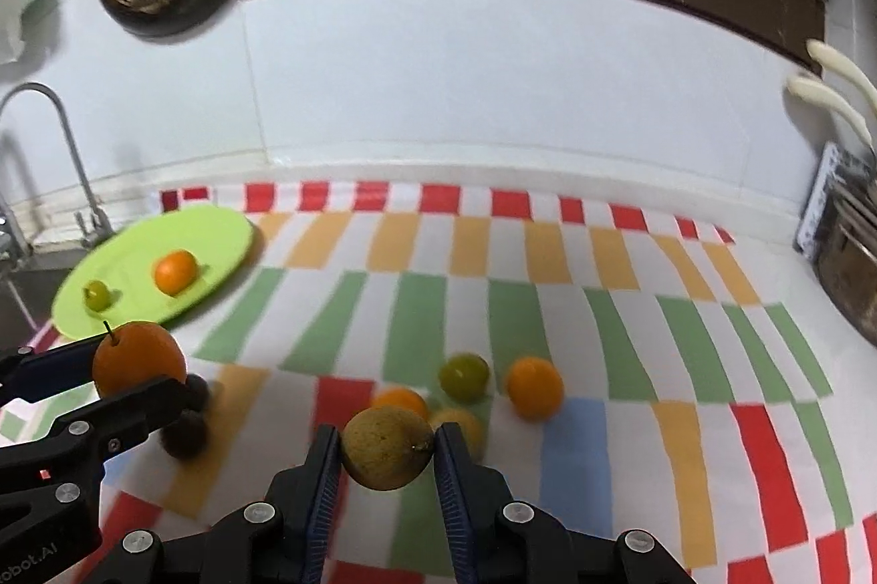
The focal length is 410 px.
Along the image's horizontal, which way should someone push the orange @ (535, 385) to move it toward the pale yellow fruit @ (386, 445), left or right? Left
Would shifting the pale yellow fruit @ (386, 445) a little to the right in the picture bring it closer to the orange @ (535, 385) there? Yes
